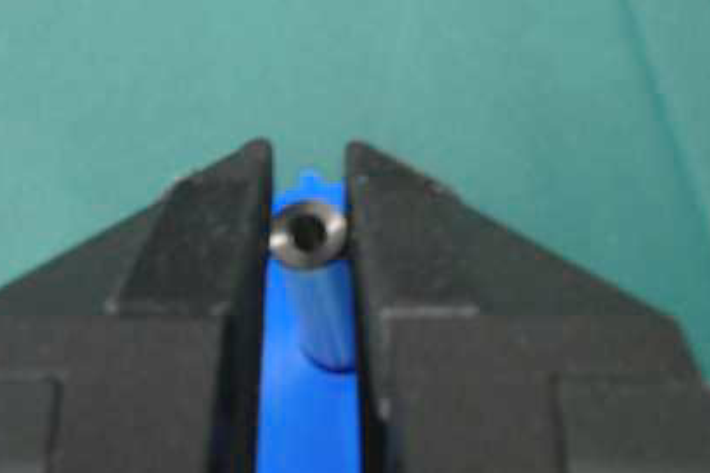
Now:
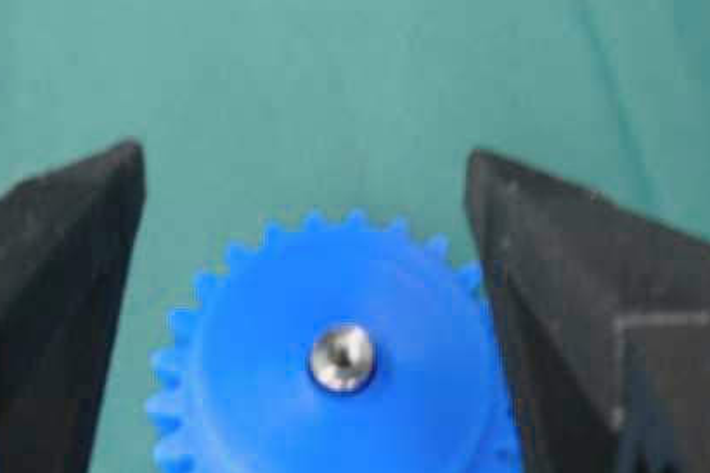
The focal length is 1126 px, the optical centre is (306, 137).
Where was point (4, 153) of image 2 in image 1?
out of view
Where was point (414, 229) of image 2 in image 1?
hidden
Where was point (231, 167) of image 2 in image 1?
[224, 124]
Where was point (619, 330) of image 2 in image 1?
on the gripper
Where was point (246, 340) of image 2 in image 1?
hidden
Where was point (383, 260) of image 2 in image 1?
hidden
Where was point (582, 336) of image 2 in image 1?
on the gripper
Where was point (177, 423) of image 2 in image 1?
hidden
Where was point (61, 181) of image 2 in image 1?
on the gripper
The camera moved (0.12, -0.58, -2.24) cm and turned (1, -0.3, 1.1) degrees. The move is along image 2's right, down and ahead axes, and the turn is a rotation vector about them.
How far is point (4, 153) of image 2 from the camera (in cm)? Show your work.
In image 1: out of view, so can't triangulate
Estimated depth: about 29.2 cm
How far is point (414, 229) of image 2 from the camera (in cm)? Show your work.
In image 1: hidden, so can't triangulate
Estimated depth: about 27.7 cm
